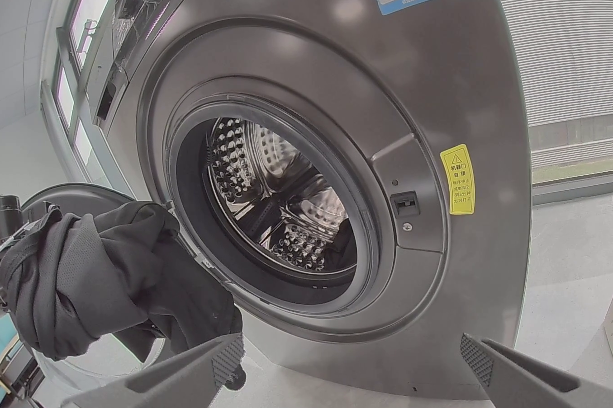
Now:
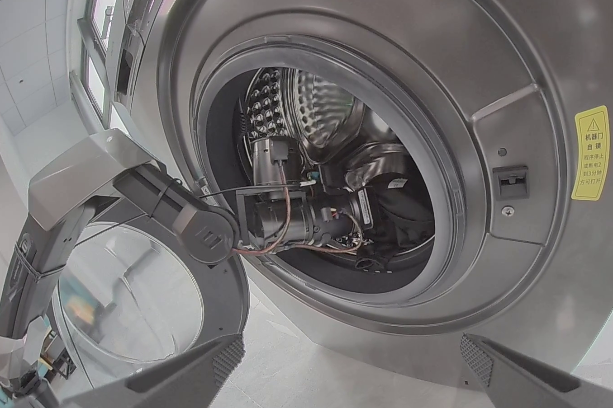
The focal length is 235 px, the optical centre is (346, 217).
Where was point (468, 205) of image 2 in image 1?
[378, 223]
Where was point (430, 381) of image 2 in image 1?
[384, 392]
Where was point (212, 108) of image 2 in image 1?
[182, 144]
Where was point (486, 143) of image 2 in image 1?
[383, 176]
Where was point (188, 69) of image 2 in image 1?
[163, 111]
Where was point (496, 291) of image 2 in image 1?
[414, 294]
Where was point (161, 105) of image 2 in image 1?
[137, 134]
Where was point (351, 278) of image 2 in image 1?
[298, 292]
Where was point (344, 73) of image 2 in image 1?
[282, 127]
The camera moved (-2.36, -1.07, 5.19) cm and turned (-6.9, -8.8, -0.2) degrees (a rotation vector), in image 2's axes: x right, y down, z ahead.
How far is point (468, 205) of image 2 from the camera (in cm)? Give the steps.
Same point in image 1: (378, 223)
Lens distortion: too large to triangulate
Depth: about 15.0 cm
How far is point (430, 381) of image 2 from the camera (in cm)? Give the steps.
Same point in image 1: (384, 392)
Lens distortion: too large to triangulate
Depth: about 42.0 cm
